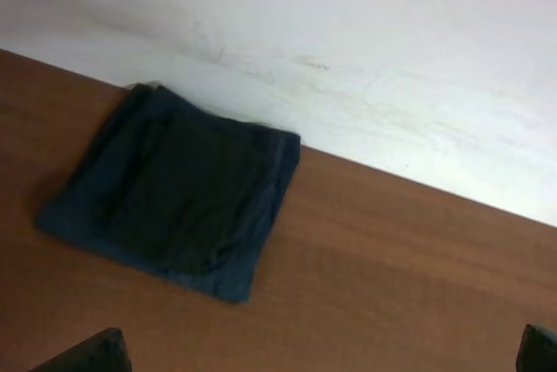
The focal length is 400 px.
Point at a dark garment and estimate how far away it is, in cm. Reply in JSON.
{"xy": [168, 203], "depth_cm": 48.9}
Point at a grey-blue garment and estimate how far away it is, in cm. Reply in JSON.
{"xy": [72, 219], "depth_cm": 46.3}
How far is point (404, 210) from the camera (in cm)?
62.7
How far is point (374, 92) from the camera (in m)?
0.50
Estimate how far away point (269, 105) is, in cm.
55.9
